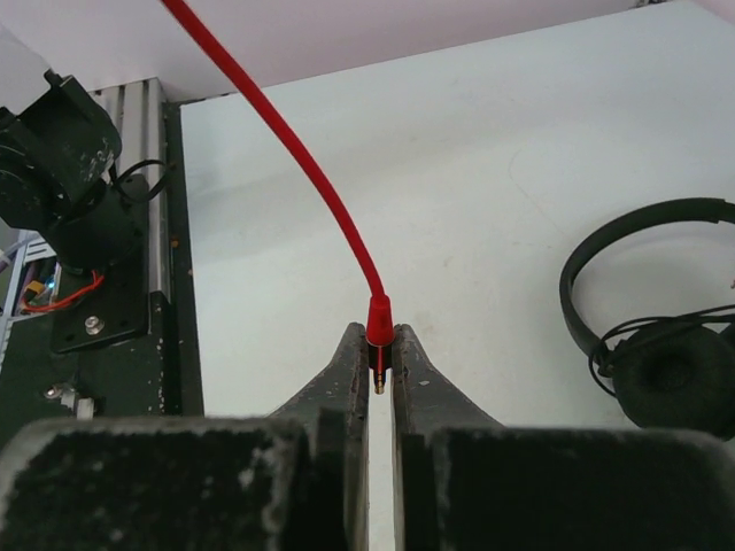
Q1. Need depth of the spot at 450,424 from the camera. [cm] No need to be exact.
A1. 8 centimetres, roughly.

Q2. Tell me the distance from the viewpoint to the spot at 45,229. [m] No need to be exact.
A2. I'd say 0.36 metres.

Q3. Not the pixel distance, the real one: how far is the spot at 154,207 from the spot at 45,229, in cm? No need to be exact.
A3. Best guess: 12 centimetres.

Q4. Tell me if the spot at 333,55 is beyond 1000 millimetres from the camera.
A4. nope

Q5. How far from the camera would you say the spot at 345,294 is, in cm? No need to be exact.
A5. Somewhere near 39 centimetres.

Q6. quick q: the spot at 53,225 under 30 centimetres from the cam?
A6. nope

